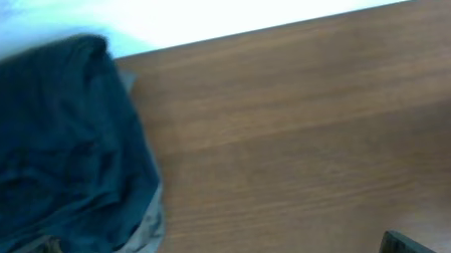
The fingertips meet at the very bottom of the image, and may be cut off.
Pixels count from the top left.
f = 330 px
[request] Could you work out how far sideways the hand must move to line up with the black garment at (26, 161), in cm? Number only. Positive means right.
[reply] -21.3
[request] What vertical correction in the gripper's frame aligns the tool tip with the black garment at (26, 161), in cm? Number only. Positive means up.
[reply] -10.8
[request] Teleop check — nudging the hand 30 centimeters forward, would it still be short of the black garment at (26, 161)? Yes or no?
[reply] no
